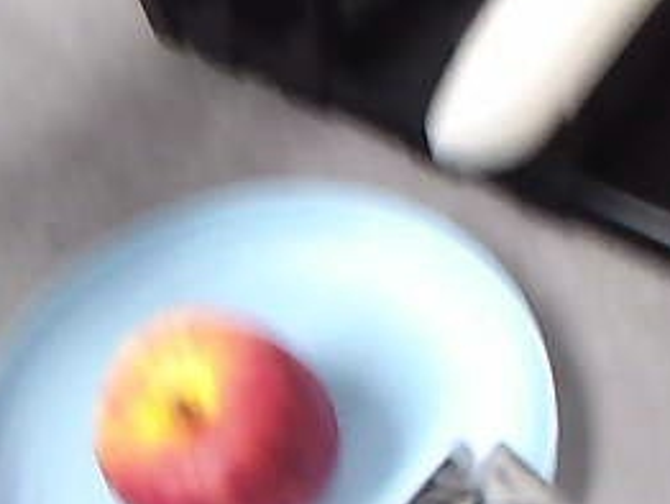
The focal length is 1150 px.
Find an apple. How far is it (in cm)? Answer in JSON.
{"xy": [218, 436], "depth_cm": 32.8}
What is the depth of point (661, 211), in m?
0.442
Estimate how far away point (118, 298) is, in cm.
42.6
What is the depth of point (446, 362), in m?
0.411
